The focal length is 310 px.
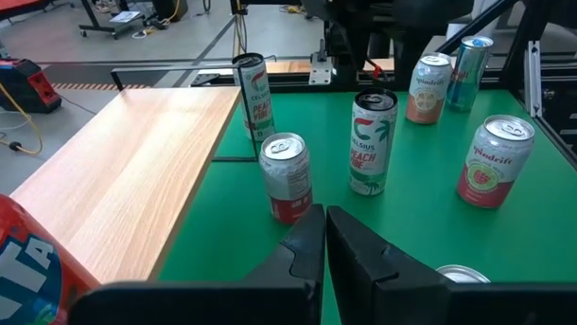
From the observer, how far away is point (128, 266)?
24.3 cm

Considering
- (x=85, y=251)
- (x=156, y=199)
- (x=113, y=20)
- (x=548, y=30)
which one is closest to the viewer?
(x=85, y=251)

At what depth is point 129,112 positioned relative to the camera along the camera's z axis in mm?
445

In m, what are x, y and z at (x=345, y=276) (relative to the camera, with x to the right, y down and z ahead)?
(0.015, 0.029, 0.077)

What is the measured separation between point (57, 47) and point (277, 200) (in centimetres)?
444.6

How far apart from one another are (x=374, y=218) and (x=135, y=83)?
2.927 meters

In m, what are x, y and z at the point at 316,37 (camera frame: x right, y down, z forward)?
(0.285, -1.271, 3.108)

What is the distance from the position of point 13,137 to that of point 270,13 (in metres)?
2.860

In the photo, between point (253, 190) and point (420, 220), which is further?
point (253, 190)

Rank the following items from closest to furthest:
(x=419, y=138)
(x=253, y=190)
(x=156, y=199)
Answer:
(x=156, y=199), (x=253, y=190), (x=419, y=138)

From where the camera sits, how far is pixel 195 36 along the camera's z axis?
354.0 centimetres

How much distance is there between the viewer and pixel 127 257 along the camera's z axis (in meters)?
0.250

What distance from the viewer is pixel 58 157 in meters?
0.369

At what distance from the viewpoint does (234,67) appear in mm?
489

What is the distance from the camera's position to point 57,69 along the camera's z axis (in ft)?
10.366

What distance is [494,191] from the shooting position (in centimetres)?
40.0

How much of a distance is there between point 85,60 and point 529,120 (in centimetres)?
391.4

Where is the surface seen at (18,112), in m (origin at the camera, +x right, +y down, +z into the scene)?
(-2.229, -0.414, 2.569)

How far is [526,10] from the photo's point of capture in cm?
56.7

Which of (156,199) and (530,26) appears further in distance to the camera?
(530,26)

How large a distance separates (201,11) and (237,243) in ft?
14.765

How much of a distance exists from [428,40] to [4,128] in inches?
123.14

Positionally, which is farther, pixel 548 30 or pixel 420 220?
pixel 548 30
